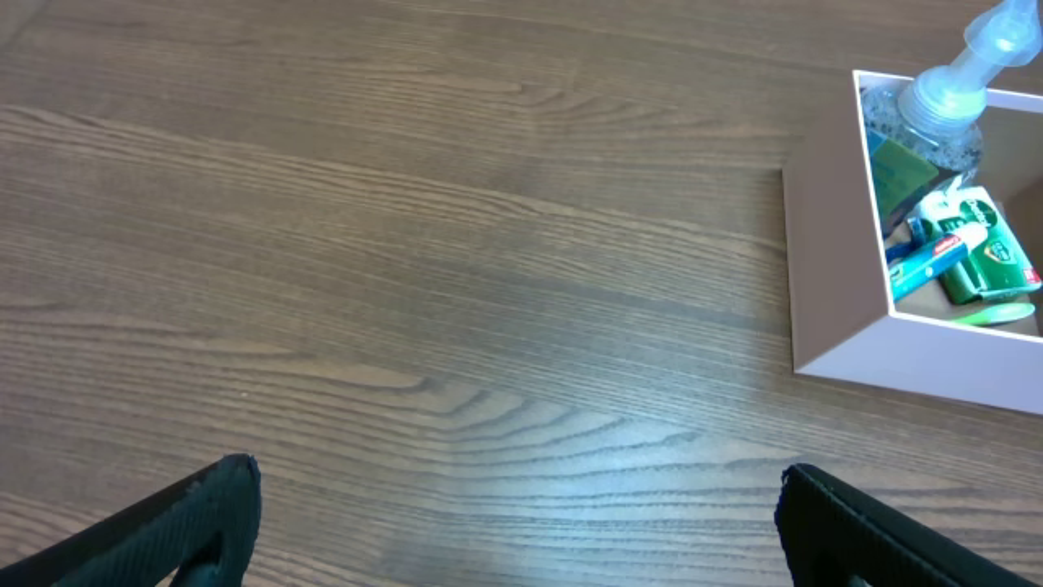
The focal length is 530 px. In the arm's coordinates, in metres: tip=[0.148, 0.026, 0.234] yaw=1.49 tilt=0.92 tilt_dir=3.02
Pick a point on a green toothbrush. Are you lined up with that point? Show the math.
Green toothbrush: at (998, 315)
Spot straight below the gripper: (498, 533)
Gap right in the image ≈ 0.354 m
Gap up in the image ≈ 0.143 m
Image right, in the arm's axes = (cos(yaw), sin(yaw)) = (cos(1.49), sin(1.49)) = (0.081, 0.997)
Image up, in the arm's axes = (-sin(yaw), cos(yaw)) = (-0.997, 0.081)
Move = gap right · image right + gap up · image up = 0.354 · (0.081, 0.997) + 0.143 · (-0.997, 0.081) = (-0.114, 0.365) m
Target = tip + move = (0.148, 0.026) + (-0.114, 0.365) = (0.034, 0.391) m
Distance to move = √((-0.114)² + 0.365²) = 0.382 m
Lined up (within 0.02 m)? 0.382 ≥ 0.02, so no
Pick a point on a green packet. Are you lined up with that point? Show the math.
Green packet: at (994, 276)
Spot straight below the gripper: (498, 533)
Gap right in the image ≈ 0.350 m
Gap up in the image ≈ 0.168 m
Image right, in the arm's axes = (cos(yaw), sin(yaw)) = (cos(1.49), sin(1.49)) = (0.081, 0.997)
Image up, in the arm's axes = (-sin(yaw), cos(yaw)) = (-0.997, 0.081)
Move = gap right · image right + gap up · image up = 0.350 · (0.081, 0.997) + 0.168 · (-0.997, 0.081) = (-0.139, 0.363) m
Target = tip + move = (0.148, 0.026) + (-0.139, 0.363) = (0.009, 0.389) m
Distance to move = √((-0.139)² + 0.363²) = 0.389 m
Lined up (within 0.02 m)? 0.389 ≥ 0.02, so no
